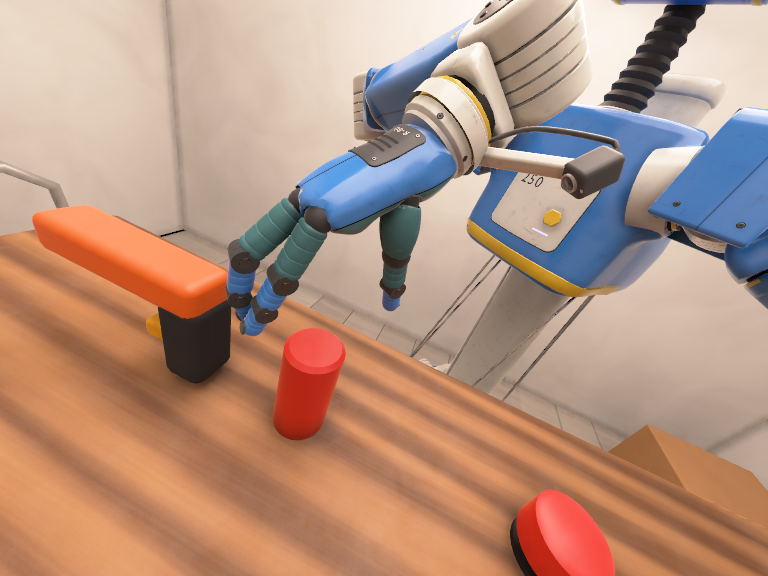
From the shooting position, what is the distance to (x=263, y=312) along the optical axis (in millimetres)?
173

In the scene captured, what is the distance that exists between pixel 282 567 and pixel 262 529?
3.0cm

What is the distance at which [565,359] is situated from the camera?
4.866 ft

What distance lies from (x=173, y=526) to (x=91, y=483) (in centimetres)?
7.4

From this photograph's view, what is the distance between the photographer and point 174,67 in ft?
4.770

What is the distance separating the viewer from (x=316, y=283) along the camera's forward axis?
5.845 ft

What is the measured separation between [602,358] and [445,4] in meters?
1.718

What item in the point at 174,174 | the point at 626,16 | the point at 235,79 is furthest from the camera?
the point at 174,174

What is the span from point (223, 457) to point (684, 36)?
2.669 feet

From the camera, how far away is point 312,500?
0.249 meters

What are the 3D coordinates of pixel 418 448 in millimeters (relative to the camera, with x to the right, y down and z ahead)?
(40, 185, 319)

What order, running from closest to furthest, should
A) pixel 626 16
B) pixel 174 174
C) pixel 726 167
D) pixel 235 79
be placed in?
pixel 726 167, pixel 626 16, pixel 235 79, pixel 174 174

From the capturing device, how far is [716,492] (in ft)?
3.428

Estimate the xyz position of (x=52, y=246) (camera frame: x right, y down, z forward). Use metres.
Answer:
(-0.307, -0.038, 0.256)

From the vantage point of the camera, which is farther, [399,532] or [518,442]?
[518,442]

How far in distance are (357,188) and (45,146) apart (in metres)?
1.816

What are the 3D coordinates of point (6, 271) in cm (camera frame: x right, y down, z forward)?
(-47.1, -2.1, 34.5)

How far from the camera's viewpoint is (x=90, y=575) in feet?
0.592

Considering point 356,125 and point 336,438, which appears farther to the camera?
point 356,125

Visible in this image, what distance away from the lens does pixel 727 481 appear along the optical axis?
3.642 feet

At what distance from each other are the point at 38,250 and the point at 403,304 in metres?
1.404

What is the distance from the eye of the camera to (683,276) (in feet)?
3.818

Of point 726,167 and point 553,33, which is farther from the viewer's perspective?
point 726,167
